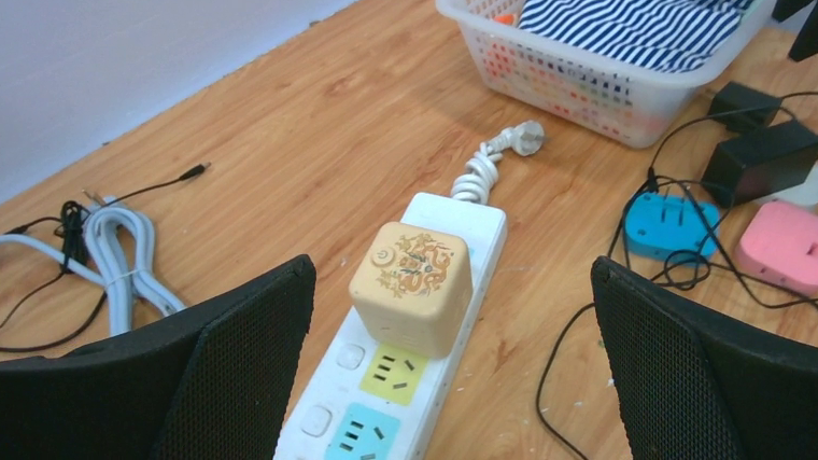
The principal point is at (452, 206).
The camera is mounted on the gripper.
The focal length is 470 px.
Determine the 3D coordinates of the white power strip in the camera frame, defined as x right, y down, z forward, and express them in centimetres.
[-6.2, 12.5, 26.5]
